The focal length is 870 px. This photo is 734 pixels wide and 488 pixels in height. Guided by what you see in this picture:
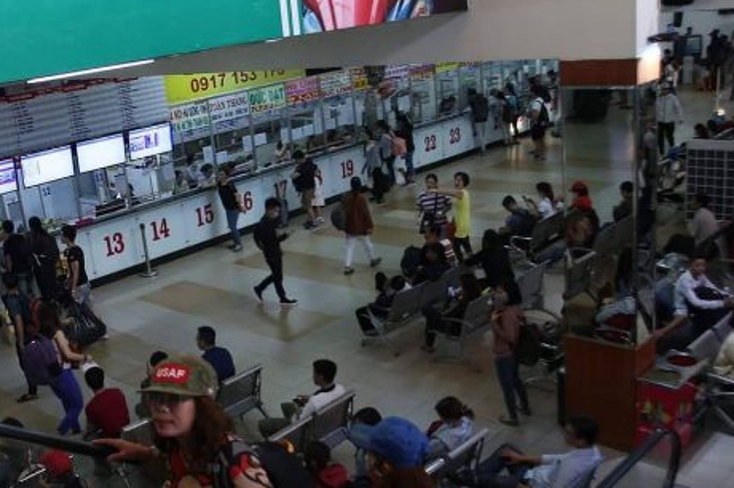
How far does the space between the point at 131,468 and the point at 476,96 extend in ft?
52.0

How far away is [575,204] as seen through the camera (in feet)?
29.1

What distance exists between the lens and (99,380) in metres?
7.28

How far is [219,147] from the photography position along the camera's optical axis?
15.9 m

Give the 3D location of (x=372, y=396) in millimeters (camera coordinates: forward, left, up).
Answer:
(8844, -38, -1561)

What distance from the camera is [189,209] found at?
48.2 ft

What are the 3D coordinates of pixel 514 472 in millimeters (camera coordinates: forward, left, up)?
(6380, -1058, -1672)

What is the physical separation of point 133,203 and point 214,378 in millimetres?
11849

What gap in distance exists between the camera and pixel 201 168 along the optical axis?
15213 mm

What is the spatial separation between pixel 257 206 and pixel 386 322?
6.50 metres

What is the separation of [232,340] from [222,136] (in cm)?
630

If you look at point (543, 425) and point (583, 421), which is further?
point (543, 425)

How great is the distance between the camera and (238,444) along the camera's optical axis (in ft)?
9.68

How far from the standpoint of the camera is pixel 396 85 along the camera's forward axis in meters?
19.5

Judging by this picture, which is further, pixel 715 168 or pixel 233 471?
pixel 715 168

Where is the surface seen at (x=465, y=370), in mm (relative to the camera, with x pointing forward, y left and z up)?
(9456, -1036, -1379)

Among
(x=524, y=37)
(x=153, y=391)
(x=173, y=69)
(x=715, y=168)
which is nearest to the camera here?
(x=153, y=391)

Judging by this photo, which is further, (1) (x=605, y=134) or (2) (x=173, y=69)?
(2) (x=173, y=69)

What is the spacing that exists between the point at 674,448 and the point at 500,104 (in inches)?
675

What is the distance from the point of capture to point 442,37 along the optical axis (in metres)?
8.14

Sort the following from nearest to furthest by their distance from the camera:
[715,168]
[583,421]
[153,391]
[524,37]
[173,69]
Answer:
[153,391], [583,421], [524,37], [173,69], [715,168]

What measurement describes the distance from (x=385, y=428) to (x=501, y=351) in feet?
15.7

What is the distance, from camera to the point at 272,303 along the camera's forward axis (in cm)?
1187
